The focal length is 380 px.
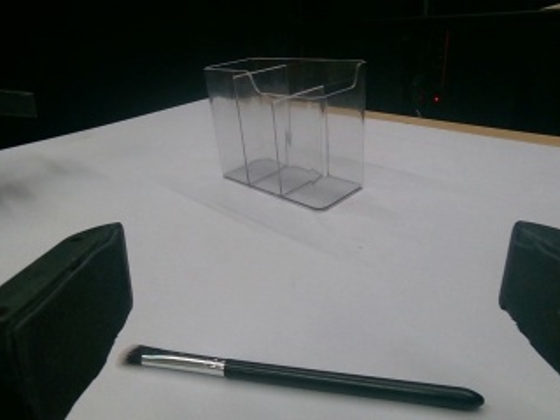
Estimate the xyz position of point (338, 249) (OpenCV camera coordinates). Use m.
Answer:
(0.038, 0.025, 0.247)

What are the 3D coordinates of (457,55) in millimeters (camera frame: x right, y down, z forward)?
(899, -784, 1914)

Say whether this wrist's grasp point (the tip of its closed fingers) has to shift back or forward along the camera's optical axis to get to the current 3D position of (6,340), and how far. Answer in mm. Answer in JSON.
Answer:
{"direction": "back", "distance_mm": 58}

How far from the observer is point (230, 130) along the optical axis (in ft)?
1.08

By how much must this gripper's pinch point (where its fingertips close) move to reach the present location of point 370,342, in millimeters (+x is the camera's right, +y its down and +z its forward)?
(33, 55, 65)

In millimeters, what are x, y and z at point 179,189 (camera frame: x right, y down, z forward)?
(-94, -19, 355)

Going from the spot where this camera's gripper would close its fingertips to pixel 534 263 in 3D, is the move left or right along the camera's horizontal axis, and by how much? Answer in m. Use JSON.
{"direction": "right", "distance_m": 0.043}

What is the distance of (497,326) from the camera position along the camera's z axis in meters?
0.18

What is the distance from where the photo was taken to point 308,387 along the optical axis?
6.17 inches

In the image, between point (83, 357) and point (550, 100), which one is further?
point (550, 100)

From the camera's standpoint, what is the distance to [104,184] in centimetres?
38.2

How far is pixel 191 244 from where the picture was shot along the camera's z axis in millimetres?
269

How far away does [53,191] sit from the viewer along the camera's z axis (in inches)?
14.87

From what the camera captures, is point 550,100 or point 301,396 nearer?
point 301,396

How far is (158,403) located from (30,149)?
495mm

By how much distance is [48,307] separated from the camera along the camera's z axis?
61mm

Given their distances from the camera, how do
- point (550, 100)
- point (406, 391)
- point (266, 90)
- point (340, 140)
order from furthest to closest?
point (550, 100), point (266, 90), point (340, 140), point (406, 391)

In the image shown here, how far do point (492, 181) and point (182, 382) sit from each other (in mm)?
283

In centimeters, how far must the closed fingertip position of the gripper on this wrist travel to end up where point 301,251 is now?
13.7

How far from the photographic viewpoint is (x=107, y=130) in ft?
1.90

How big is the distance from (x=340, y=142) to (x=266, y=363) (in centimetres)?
16.9

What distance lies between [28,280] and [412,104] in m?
2.06

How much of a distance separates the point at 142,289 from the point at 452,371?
0.557 feet

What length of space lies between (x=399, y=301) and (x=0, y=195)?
1.288ft

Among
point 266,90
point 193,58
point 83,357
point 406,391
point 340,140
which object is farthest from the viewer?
point 193,58

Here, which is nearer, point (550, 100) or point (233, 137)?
point (233, 137)

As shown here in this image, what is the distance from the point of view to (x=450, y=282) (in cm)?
20.8
